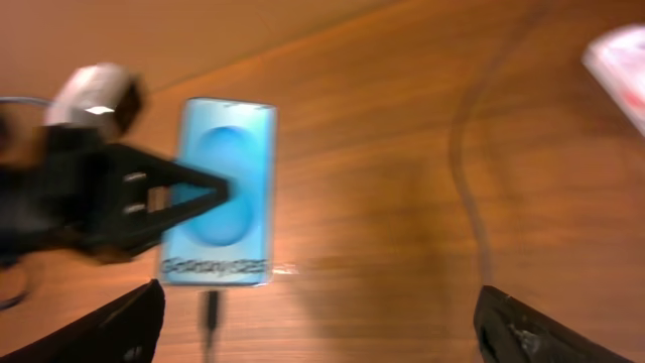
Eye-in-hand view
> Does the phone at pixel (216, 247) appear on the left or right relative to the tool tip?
left
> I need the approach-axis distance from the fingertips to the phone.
approx. 0.108 metres
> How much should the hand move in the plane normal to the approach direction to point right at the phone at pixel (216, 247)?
left by 0.070 metres, down by 0.061 metres
